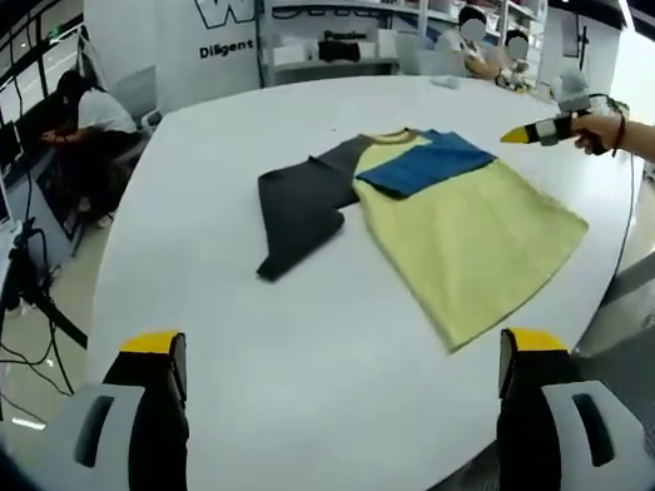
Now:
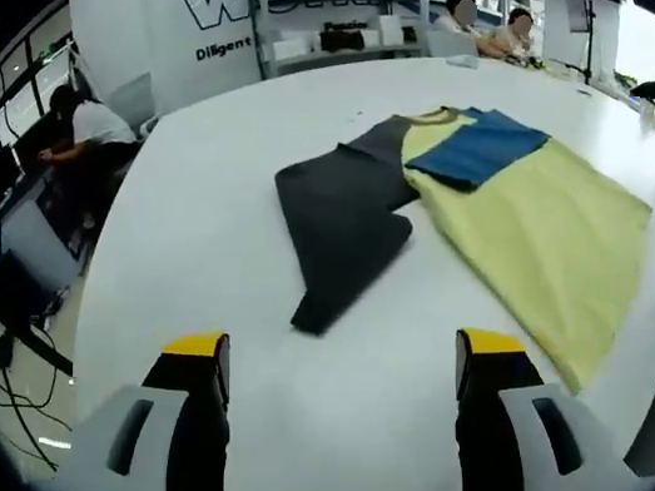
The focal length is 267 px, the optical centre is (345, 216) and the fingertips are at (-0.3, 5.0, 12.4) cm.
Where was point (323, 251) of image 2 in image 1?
[285, 239]
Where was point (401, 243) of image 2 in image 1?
[332, 233]
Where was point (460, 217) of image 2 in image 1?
[384, 217]
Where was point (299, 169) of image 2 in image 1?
[278, 175]
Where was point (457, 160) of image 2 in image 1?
[399, 175]
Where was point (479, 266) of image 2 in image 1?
[389, 253]
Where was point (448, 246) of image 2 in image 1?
[371, 238]
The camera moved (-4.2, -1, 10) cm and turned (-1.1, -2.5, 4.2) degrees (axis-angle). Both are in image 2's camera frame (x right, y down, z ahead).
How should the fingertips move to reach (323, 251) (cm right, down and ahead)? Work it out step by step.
Match in image 1: (285, 239)
Lens distortion: too large to triangulate
Depth by eye ≈ 21.5 cm
Right of the camera = (x - centre x) * depth / focal length = (323 - 345) * 21.5 / 267 = -1.8 cm
Down from the camera = (y - centre y) * depth / focal length = (251 - 216) * 21.5 / 267 = 2.8 cm
Offset = (right, down, depth) - fingertips = (-1.8, 2.8, 21.5) - (-0.3, 5.0, 12.4) = (-1.5, -2.2, 9.1) cm
Between the fingers? no
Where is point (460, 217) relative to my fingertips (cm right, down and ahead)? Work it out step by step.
Match in image 1: (384, 217)
Lens distortion: too large to triangulate
Depth by eye ≈ 23.2 cm
Right of the camera ≈ 10.7 cm
Down from the camera ≈ 0.0 cm
Offset = (right, down, depth) - fingertips = (10.7, 0.0, 23.2) - (-0.3, 5.0, 12.4) = (11.0, -5.0, 10.8) cm
Between the fingers? no
